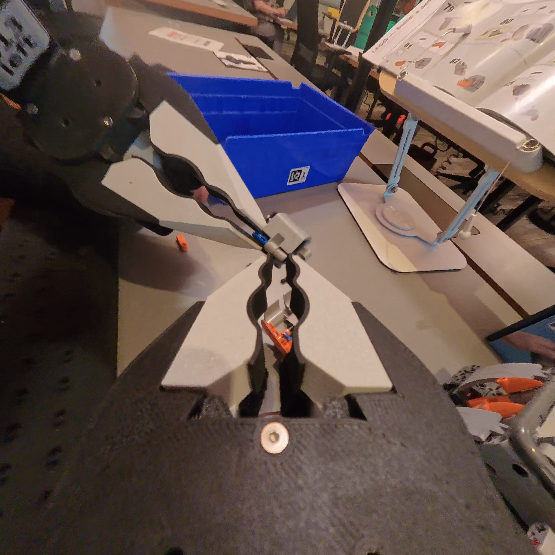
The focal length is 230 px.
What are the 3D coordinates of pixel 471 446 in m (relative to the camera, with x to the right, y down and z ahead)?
(0.043, 0.038, 0.052)

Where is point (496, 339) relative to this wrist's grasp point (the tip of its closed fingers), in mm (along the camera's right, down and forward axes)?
(266, 90, 131)

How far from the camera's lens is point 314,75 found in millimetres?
2189

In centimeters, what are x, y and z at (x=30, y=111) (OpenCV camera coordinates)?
(-14.2, -9.6, 13.4)

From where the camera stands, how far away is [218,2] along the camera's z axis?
1.43 metres

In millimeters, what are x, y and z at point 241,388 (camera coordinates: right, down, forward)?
(-11, 33, 70)

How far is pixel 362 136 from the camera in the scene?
1.285 feet

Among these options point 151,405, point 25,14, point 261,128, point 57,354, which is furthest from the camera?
point 261,128

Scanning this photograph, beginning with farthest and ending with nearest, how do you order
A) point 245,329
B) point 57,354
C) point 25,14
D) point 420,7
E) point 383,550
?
point 420,7 > point 57,354 > point 25,14 > point 245,329 > point 383,550

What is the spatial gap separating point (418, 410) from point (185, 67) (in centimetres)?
107.8

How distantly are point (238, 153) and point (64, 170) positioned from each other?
19.6 cm

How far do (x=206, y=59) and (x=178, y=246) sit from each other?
98.3cm

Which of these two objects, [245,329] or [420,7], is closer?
[245,329]

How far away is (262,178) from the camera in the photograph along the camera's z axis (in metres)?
0.35

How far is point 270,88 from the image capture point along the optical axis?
1.479 feet

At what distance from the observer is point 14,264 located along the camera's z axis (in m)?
0.21

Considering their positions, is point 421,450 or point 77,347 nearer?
point 421,450

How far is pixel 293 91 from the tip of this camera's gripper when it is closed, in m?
0.50

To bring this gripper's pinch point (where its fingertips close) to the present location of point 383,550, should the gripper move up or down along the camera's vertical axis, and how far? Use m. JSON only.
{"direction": "down", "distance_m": 0.058}

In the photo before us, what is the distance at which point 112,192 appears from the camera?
140 mm

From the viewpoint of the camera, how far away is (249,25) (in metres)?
1.36

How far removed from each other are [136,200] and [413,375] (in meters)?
0.16

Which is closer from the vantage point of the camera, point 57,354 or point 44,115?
point 44,115

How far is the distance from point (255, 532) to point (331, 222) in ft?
1.25

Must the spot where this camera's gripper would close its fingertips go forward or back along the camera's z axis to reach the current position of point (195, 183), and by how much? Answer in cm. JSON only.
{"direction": "forward", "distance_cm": 2.0}

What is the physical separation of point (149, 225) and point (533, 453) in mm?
253

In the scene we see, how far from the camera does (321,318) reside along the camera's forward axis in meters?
0.09
